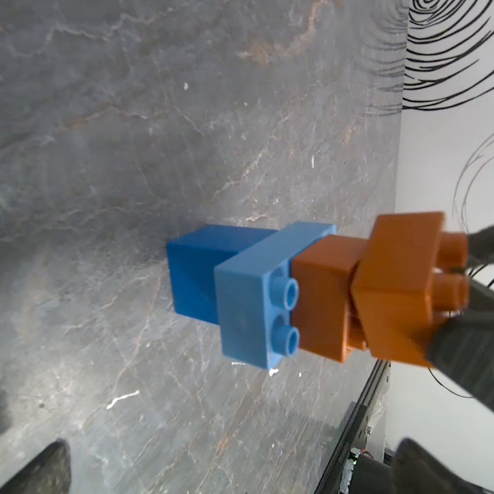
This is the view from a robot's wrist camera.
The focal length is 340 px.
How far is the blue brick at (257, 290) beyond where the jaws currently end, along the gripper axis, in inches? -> 1.1
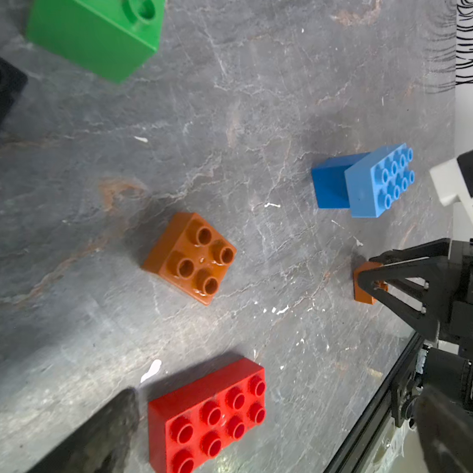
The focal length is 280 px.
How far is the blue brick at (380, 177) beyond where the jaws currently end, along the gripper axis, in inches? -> 4.6
